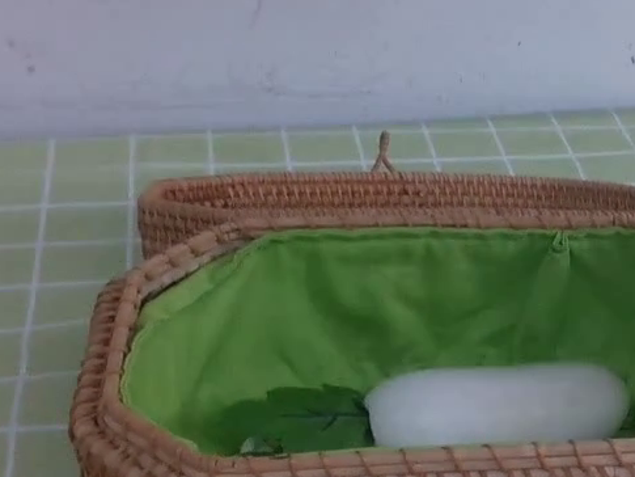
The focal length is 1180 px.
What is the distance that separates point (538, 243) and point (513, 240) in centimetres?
1.1

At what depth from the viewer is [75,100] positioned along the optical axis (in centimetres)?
79.3

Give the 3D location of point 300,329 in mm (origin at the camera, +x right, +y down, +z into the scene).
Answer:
(-7, 39, 519)

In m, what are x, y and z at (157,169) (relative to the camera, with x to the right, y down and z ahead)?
(-0.099, -0.043, 0.785)

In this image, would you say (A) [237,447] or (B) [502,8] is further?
(B) [502,8]

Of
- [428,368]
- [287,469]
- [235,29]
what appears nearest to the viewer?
[287,469]

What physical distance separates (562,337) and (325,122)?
1.124 ft

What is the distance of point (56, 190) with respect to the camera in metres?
0.775

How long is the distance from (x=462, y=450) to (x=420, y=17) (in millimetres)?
448

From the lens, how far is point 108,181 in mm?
778

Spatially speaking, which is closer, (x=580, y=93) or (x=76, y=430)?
(x=76, y=430)

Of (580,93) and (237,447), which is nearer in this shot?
(237,447)

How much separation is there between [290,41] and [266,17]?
22 millimetres

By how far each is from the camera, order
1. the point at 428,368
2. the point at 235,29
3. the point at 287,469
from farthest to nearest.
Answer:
the point at 235,29
the point at 428,368
the point at 287,469

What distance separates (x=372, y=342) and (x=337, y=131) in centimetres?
32.4

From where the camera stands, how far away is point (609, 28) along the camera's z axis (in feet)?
2.632

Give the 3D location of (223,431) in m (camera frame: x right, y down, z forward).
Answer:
(-0.038, 0.079, 0.493)

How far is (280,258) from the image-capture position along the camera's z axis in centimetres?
50.8

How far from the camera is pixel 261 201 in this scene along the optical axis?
2.074 feet

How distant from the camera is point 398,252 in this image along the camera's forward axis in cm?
50.7

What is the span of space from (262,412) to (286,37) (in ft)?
1.130

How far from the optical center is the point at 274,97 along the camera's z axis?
0.809 metres

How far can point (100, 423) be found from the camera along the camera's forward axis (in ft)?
1.304
